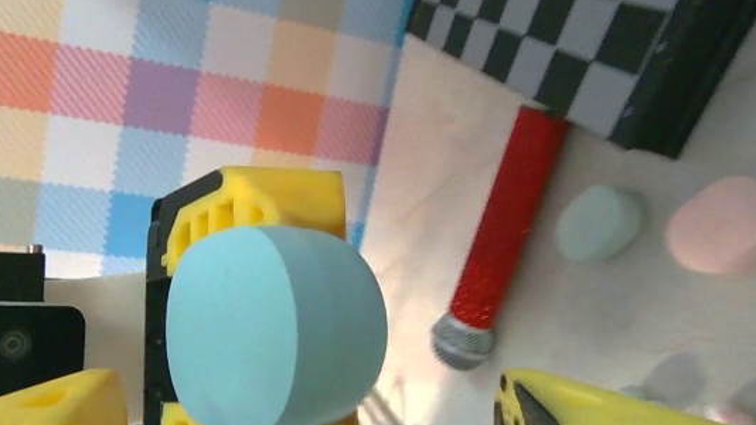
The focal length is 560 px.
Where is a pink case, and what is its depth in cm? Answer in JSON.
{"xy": [715, 225], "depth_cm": 29.2}
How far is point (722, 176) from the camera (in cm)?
31.7
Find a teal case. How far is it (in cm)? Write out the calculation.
Pixel: (600, 221)
Edges: (564, 254), (636, 192)
Size in the image = √((636 - 564)² + (254 - 192)²) = 95 px
True size ≈ 6.2 cm
Depth = focal length · true size / size in the image = 560 · 6.2 / 95 = 36.5 cm
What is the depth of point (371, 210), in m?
0.759
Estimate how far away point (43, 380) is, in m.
0.159
